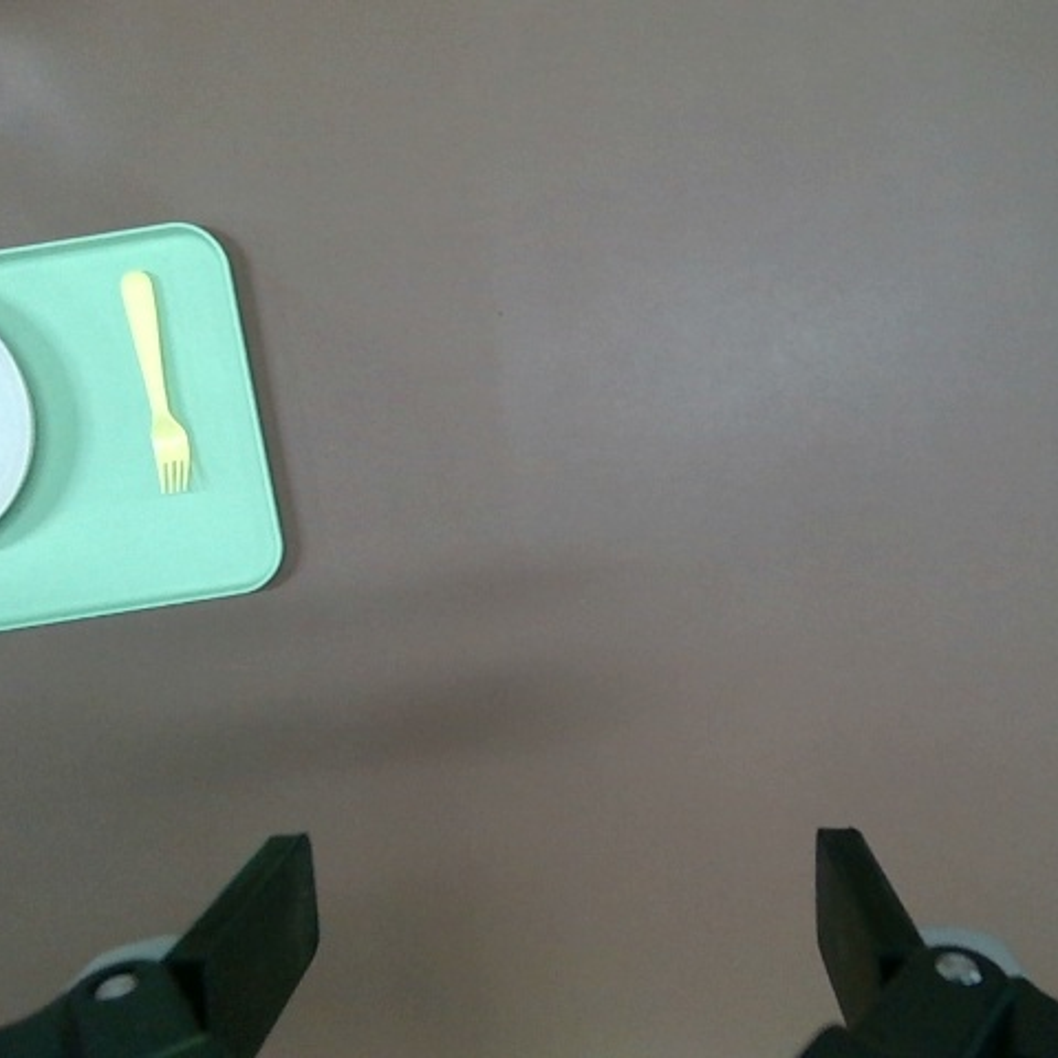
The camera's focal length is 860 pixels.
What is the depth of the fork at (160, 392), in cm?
60.4
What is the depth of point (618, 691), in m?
0.629
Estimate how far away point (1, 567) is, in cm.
61.9
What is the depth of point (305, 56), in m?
0.587
